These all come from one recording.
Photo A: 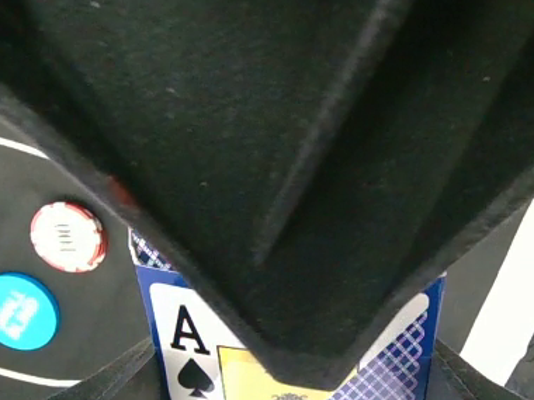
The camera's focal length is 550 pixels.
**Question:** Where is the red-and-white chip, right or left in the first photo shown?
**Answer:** left

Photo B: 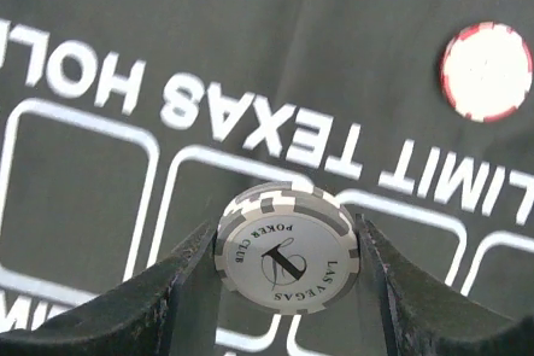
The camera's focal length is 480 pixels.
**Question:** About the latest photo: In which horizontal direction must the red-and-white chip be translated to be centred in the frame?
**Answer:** left

